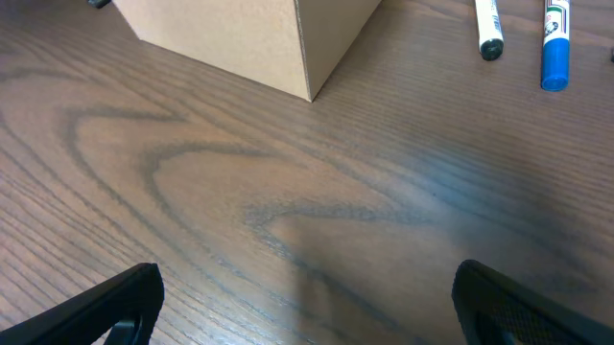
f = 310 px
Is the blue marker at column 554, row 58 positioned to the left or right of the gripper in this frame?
Right!

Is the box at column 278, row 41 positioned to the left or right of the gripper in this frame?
Left!

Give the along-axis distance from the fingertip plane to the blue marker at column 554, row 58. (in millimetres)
It's 160 millimetres.

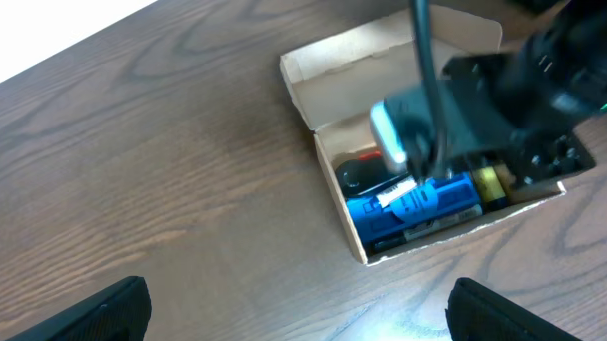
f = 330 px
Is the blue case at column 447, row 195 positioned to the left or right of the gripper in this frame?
Right!

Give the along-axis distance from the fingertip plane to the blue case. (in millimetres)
It's 252 millimetres.

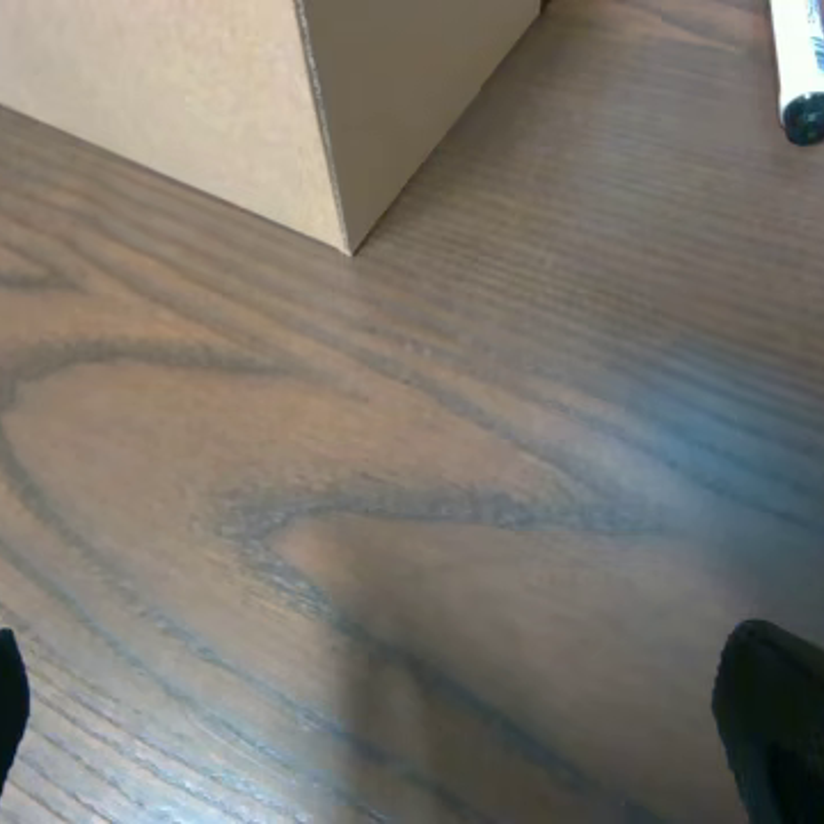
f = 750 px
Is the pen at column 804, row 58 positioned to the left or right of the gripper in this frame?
Right!

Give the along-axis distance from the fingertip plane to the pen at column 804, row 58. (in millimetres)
It's 190 millimetres.

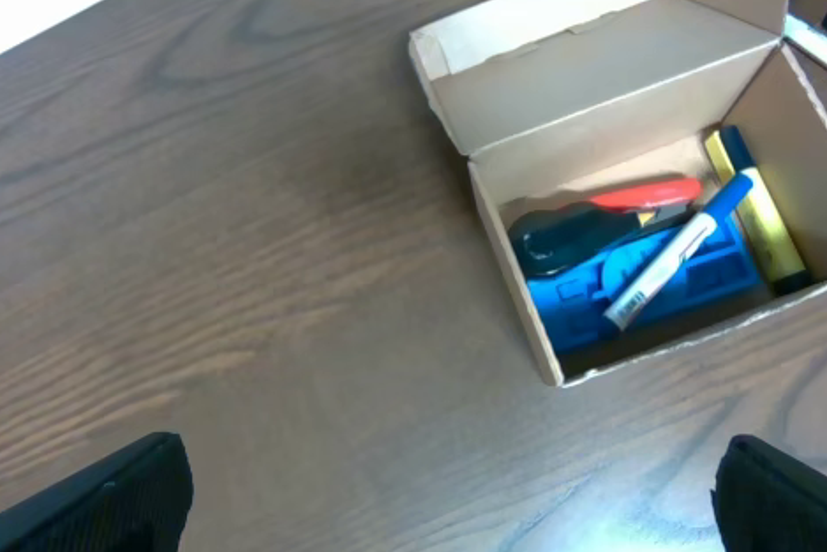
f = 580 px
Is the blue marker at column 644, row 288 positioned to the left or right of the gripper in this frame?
Right!

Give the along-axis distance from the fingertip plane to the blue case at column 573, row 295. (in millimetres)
It's 263 millimetres.

